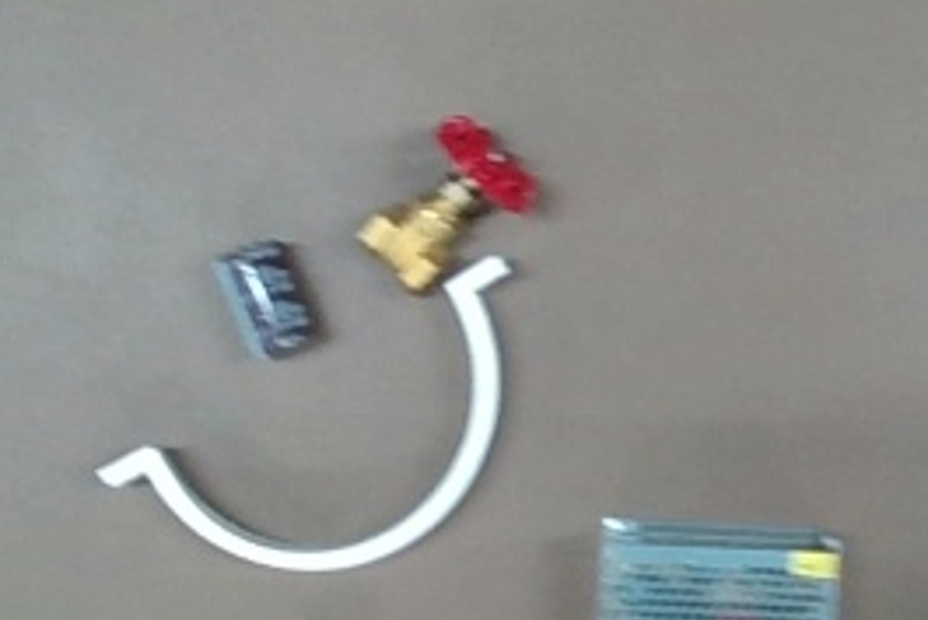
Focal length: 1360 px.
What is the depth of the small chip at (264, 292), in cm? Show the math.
True size ~ 5.0 cm
Opposite edges: (247, 247), (289, 355)
Apparent size = sqrt((289 - 247)**2 + (355 - 247)**2) = 116 px
Distance = focal length * true size / apparent size = 1360 * 5.0 / 116 = 58.6 cm
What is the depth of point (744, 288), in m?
0.620
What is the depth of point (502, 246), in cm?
61.4
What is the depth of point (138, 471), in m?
0.590
